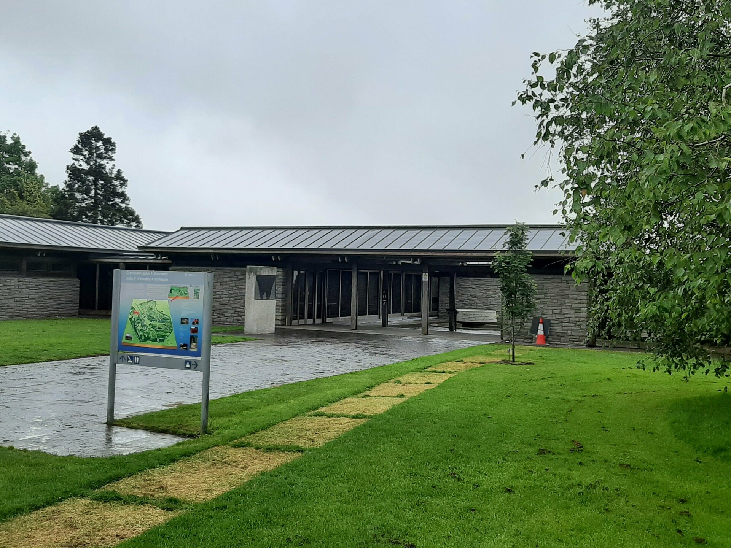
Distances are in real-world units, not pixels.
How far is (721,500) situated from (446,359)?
9.59m

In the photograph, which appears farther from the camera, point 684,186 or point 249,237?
point 249,237

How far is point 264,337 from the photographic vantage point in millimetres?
20097

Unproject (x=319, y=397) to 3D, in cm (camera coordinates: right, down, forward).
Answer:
(-66, 177, 951)

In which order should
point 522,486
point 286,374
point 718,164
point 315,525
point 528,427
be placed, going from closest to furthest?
point 718,164, point 315,525, point 522,486, point 528,427, point 286,374

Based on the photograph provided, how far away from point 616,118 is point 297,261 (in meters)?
19.6

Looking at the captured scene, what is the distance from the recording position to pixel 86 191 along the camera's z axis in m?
52.2

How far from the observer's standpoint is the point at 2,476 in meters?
5.33

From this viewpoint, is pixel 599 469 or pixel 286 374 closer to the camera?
pixel 599 469

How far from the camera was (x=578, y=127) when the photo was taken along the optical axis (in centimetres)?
620

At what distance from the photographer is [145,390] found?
10189 millimetres

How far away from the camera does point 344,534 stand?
4401mm

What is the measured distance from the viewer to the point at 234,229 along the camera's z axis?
91.4ft

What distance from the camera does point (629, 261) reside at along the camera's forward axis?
7157 millimetres

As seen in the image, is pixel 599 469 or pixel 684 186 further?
pixel 599 469

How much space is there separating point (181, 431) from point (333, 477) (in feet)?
8.10

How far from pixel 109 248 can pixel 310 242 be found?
9776 millimetres

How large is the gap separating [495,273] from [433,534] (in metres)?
17.2

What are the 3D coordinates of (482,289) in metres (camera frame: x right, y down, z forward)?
(5.88, 0.79, 34.15)

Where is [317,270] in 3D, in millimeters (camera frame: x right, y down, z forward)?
(-1827, -144, 25548)

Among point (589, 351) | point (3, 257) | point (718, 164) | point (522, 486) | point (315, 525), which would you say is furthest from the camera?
point (3, 257)

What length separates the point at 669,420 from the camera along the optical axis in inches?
315

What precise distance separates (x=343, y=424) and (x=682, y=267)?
184 inches
